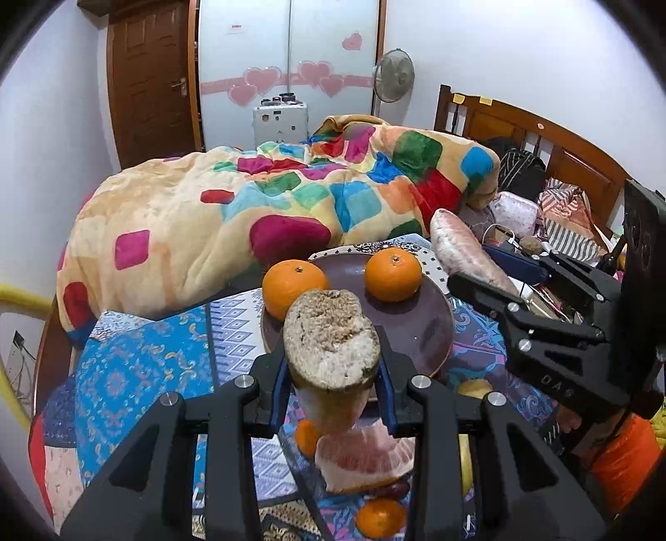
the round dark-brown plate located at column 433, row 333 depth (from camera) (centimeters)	23.9
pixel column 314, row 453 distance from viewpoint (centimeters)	14.6
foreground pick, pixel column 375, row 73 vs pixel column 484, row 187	pixel column 484, row 187
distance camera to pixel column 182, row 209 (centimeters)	47.2
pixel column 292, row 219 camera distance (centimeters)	45.0
